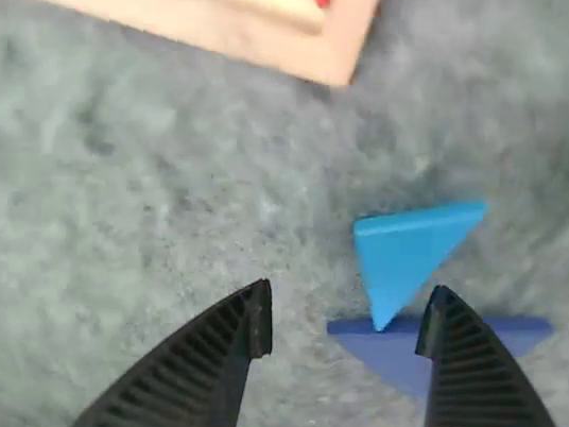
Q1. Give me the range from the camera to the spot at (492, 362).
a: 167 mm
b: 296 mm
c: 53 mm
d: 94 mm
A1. d

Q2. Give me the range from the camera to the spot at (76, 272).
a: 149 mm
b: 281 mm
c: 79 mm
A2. a

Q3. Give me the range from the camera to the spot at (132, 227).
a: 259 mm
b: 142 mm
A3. b

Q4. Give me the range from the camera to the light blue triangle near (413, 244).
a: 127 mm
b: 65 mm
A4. a

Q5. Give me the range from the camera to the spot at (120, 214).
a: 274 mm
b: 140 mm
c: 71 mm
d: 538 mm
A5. b

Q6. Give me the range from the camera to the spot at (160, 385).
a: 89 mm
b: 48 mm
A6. a

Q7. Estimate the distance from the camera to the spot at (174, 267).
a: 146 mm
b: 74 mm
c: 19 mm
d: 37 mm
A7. a

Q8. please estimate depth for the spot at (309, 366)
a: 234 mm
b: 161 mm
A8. b

